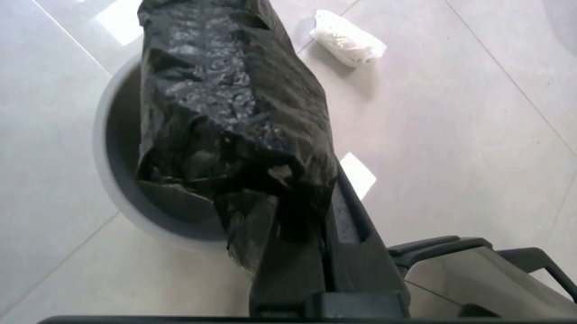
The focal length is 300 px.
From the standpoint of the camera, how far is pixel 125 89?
309 millimetres

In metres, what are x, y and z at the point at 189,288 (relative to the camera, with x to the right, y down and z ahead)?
(-0.159, 0.212, 0.491)

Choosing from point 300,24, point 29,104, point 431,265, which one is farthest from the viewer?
point 300,24

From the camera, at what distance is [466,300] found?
1.240ft

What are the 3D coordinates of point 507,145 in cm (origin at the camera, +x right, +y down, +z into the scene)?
(58.7, -4.5, 76.9)

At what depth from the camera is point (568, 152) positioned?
82.8 cm

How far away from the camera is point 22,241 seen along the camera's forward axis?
0.429m

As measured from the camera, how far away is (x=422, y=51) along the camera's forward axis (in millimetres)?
732

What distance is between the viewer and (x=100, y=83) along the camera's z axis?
50.0cm

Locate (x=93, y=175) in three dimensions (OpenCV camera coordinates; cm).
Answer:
(-30.9, 2.0, 47.2)

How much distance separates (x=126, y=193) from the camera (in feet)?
1.012

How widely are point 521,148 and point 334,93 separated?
1.822 ft

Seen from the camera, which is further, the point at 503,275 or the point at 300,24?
the point at 300,24

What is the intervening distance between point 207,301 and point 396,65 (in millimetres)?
649

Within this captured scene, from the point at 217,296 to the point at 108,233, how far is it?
0.206 m

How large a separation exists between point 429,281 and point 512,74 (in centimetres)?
75.1

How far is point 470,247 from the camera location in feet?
1.291

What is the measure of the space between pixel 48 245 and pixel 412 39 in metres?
0.850

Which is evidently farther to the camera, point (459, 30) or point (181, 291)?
point (459, 30)

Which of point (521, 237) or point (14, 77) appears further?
point (521, 237)

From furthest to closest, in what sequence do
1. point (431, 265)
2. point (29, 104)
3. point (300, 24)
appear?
point (300, 24)
point (29, 104)
point (431, 265)

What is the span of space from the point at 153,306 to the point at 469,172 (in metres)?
0.742

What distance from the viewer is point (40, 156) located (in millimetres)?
454
